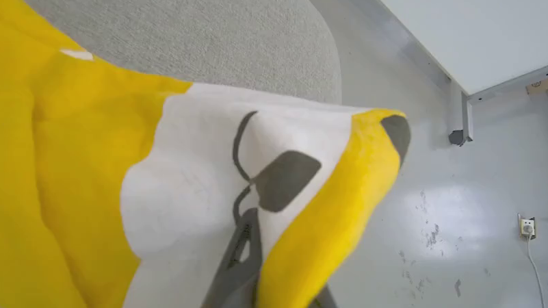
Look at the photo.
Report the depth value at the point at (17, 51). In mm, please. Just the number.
149

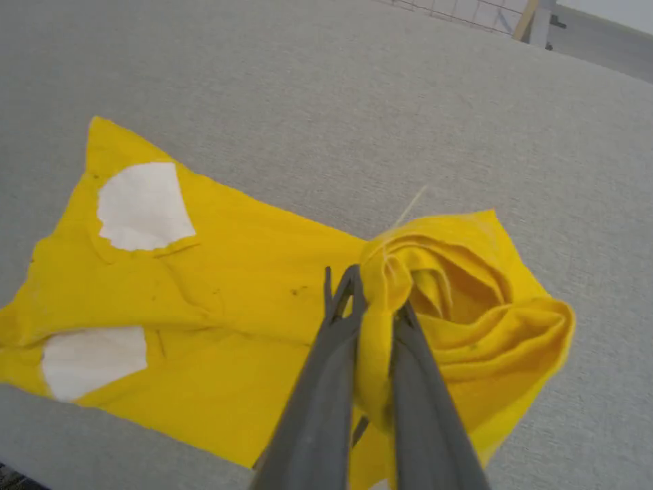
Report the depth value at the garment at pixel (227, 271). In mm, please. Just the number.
224

